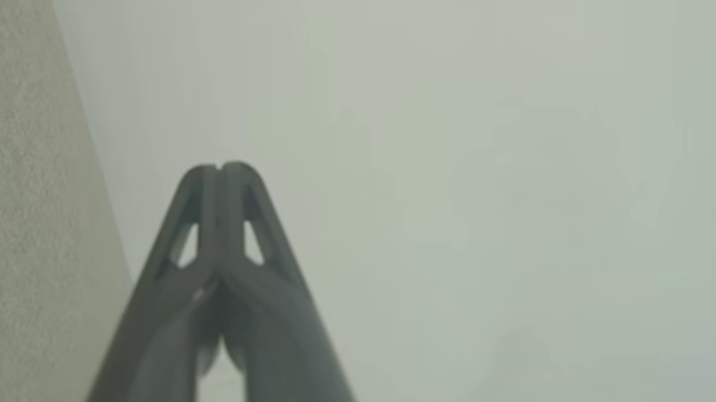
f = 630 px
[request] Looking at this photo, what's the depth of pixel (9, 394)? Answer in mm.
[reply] Approximately 271 mm.
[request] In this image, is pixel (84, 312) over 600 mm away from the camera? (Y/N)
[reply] N.
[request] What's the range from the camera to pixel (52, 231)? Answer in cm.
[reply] Approximately 32.0 cm.
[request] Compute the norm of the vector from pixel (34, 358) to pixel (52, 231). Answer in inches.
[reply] Approximately 2.6 in.
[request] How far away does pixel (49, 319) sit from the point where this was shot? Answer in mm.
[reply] Approximately 312 mm.
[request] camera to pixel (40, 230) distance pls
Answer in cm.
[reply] Approximately 30.7 cm.
